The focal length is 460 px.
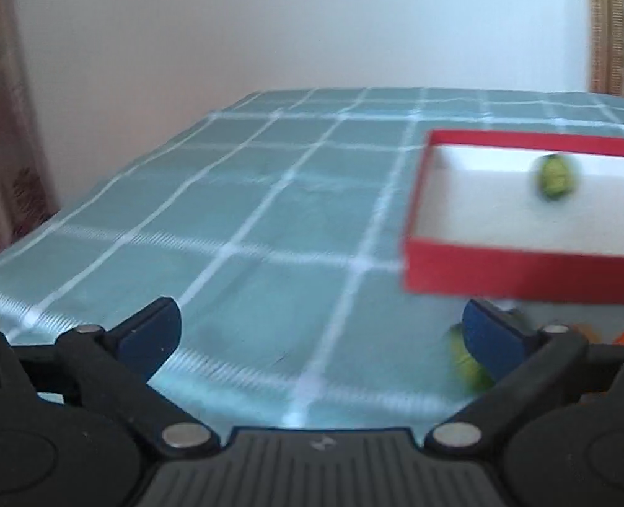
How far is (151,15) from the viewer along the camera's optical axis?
784 mm

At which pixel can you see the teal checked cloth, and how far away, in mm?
(224,232), 324 mm

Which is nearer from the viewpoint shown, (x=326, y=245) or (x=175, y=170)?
(x=326, y=245)

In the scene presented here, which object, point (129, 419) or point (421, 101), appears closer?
point (129, 419)

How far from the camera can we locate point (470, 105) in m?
0.559

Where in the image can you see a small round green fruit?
[558, 176]

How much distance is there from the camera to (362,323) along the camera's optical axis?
0.756 ft

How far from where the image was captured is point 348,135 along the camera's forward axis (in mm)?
485

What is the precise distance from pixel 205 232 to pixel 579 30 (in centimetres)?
83.4

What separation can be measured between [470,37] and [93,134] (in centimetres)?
81.8

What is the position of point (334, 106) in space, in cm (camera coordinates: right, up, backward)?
(3.1, 19.7, -60.1)

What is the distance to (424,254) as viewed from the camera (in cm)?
22.4

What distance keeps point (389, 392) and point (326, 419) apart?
0.097 ft

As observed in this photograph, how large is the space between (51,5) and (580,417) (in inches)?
41.98

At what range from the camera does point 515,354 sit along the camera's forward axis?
10.9cm

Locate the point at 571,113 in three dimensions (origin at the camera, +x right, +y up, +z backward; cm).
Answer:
(33.2, 16.9, -50.3)

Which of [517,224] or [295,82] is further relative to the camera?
[295,82]

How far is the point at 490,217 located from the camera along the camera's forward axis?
0.299m

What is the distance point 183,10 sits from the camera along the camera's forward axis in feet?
2.561
